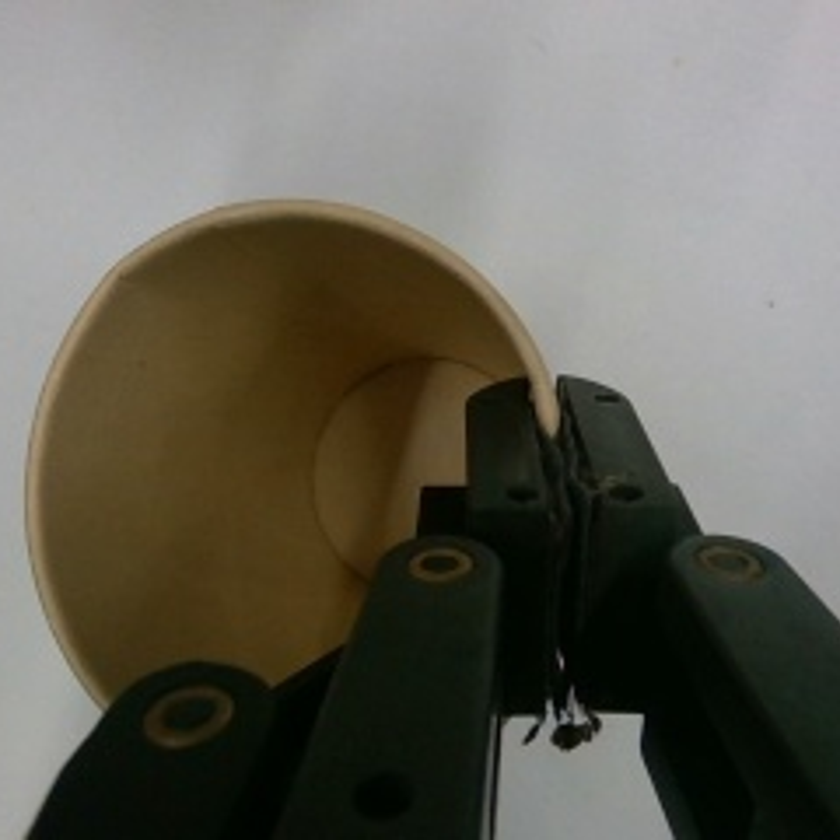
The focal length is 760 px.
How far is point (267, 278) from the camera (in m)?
0.116
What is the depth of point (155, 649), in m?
0.112
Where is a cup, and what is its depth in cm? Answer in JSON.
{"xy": [253, 456], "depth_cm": 16.5}
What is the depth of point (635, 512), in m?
0.080
